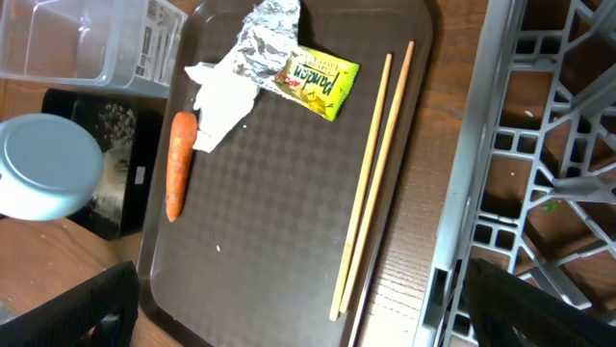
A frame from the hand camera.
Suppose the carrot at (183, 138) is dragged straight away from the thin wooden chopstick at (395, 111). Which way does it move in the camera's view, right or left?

left

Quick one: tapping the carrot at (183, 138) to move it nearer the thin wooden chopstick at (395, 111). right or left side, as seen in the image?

left

